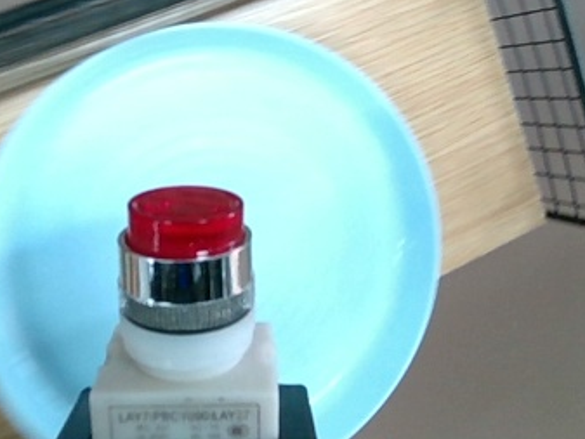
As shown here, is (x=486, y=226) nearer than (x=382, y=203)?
No

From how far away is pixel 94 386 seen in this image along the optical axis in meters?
0.136

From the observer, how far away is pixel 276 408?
13.9cm

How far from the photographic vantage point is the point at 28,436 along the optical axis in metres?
0.258

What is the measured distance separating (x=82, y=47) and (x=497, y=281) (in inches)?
15.21

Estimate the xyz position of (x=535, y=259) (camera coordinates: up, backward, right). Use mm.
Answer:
(-30, -541, 187)

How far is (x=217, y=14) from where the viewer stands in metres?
0.261

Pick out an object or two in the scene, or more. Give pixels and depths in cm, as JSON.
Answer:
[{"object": "red button", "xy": [188, 269], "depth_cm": 13.0}]

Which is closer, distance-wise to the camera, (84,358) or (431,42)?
(84,358)

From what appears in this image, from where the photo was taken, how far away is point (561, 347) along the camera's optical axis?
564 millimetres

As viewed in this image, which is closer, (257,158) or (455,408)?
(257,158)

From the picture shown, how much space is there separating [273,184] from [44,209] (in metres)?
0.090

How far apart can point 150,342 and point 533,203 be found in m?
0.233

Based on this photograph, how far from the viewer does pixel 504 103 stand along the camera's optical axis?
0.304m

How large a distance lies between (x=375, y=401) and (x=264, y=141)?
11.4 centimetres

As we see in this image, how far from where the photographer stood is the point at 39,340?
0.250m

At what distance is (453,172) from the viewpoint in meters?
0.302

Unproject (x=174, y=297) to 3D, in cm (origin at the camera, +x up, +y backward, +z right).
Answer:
(-1.5, -13.1, -2.3)
